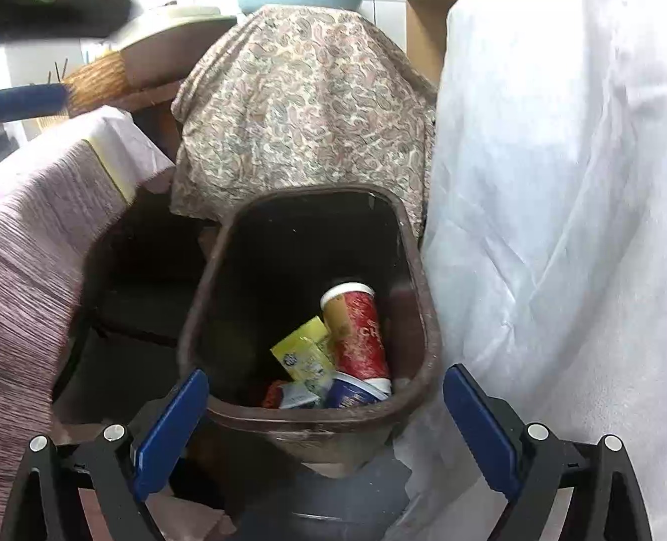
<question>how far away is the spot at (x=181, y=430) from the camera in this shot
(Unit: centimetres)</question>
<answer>Roughly 8.2 centimetres</answer>
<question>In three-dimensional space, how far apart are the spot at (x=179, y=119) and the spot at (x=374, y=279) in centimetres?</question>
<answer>Roughly 53.7 centimetres</answer>
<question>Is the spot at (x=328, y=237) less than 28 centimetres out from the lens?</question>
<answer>Nope</answer>
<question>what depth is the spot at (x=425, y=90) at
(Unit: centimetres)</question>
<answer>Roughly 57.2 centimetres</answer>
